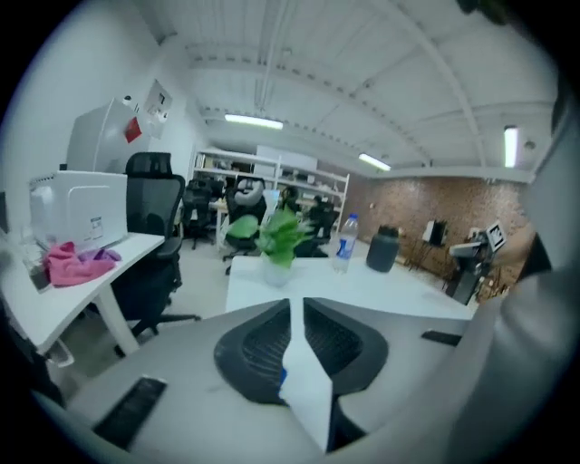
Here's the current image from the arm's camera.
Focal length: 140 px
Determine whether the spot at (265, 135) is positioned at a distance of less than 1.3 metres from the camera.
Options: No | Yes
No
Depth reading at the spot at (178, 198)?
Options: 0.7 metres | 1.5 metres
0.7 metres
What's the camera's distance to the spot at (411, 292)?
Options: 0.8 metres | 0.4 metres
0.4 metres
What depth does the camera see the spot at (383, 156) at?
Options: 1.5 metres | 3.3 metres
3.3 metres
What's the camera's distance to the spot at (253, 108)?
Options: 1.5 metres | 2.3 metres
2.3 metres
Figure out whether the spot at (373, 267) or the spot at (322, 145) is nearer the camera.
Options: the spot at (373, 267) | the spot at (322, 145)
the spot at (373, 267)
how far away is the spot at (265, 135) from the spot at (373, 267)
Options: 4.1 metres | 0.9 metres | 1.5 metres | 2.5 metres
4.1 metres
